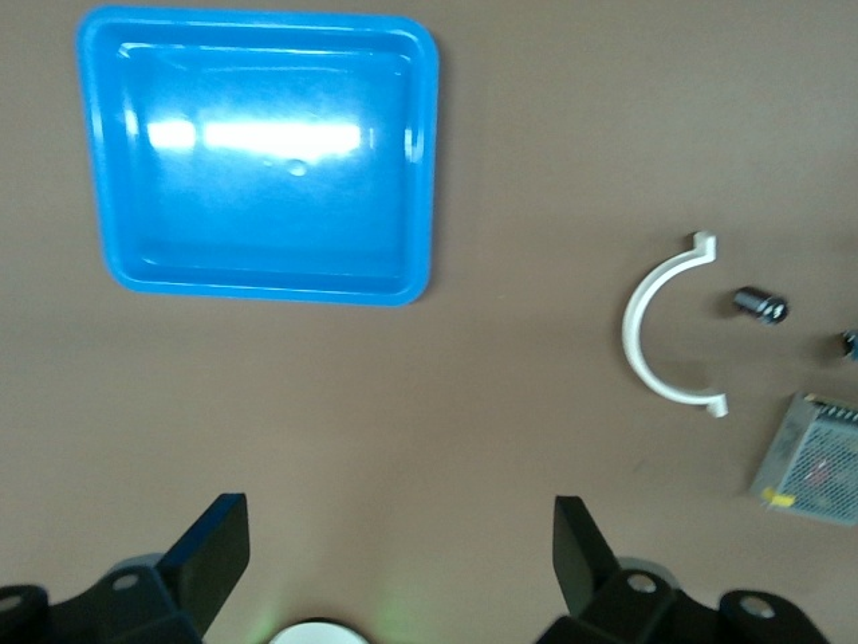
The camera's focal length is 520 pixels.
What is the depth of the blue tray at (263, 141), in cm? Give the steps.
Physical size: about 33.4 cm
Edges: (91, 149), (434, 162)
Size in the image = sqrt((434 - 91)^2 + (162 - 149)^2) = 343 px
Depth = focal length * physical size / size in the image = 520 * 33.4 / 343 = 50.6 cm
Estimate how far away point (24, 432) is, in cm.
61.4
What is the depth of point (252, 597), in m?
0.671
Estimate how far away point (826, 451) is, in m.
0.547
